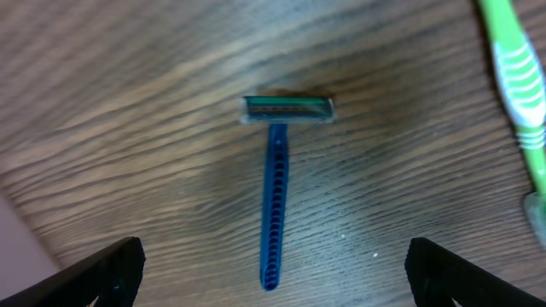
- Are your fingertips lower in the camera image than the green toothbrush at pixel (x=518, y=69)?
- Yes.
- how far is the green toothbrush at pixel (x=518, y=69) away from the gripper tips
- 0.117 metres.
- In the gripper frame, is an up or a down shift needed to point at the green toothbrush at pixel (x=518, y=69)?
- Up.
